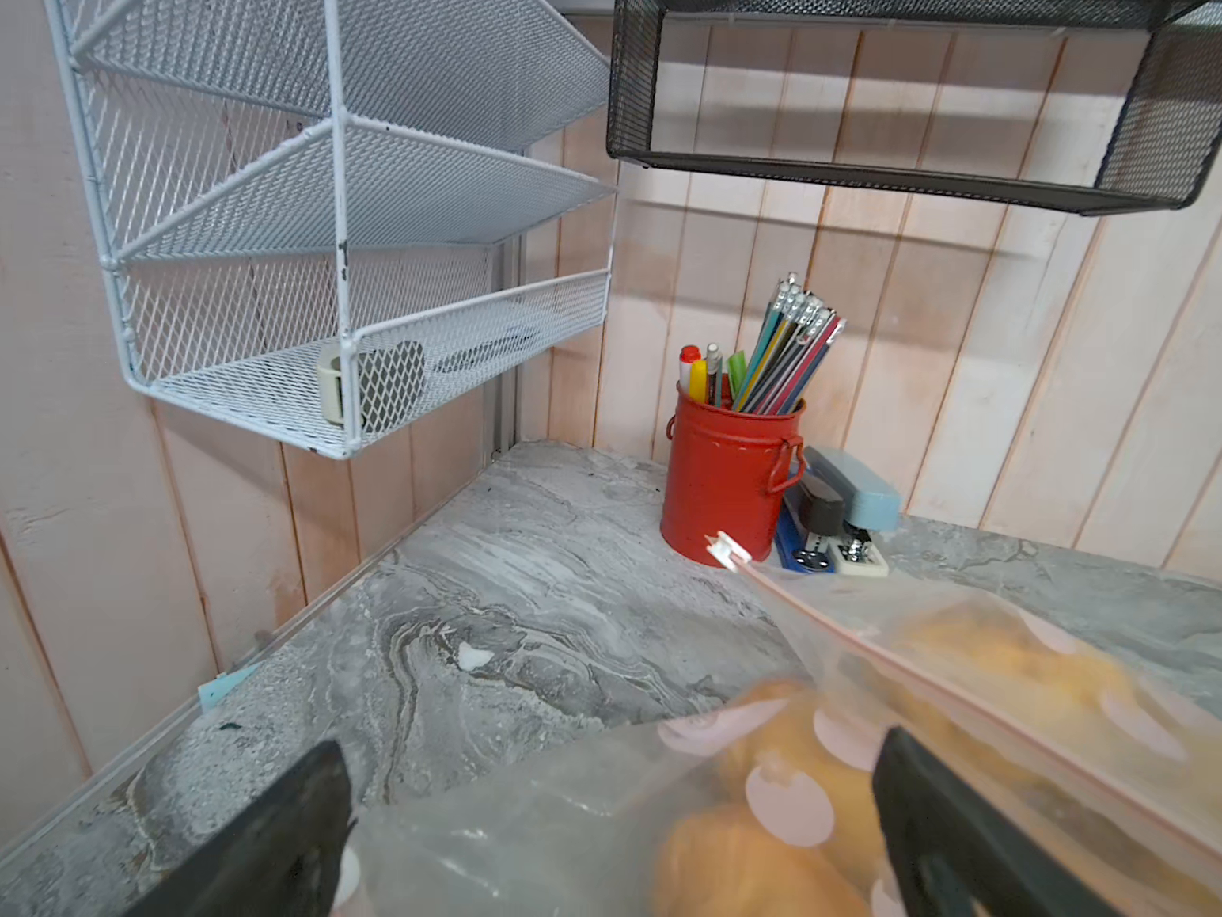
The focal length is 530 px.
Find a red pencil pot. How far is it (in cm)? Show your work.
Position in the image: (733, 450)
Edge pixels: (668, 474), (791, 486)
Size in pixels = sqrt((791 - 668)^2 + (486 - 474)^2) = 124 px
True size: about 8.7 cm
Distance = focal length * true size / size in pixels = 530 * 8.7 / 124 = 37.2 cm
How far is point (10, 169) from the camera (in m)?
0.208
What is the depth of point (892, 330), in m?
0.462
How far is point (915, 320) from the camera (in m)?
0.455
